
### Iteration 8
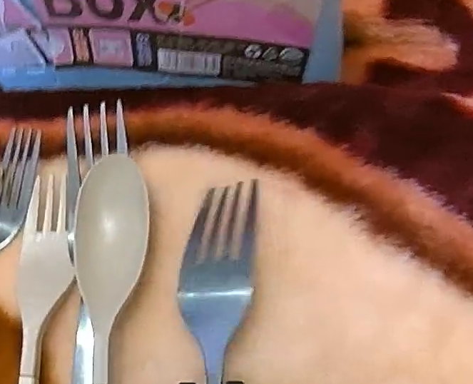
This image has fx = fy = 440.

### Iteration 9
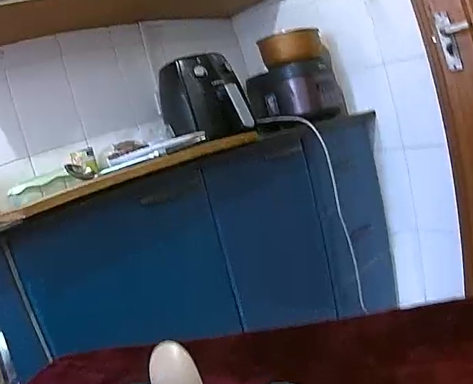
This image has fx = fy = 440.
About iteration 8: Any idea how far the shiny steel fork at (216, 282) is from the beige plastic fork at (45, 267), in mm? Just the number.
67
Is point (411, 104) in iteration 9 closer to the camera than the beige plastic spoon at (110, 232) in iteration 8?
Nope.
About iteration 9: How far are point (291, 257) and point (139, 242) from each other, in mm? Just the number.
475
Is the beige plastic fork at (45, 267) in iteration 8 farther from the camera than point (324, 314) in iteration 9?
Nope.
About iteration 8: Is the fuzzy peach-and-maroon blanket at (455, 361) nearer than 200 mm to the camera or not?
Yep.
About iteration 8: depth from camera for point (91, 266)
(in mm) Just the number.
138
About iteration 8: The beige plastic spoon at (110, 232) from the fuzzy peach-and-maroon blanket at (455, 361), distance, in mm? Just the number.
118
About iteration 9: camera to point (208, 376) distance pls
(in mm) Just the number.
412
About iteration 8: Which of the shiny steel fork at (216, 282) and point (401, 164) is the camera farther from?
point (401, 164)
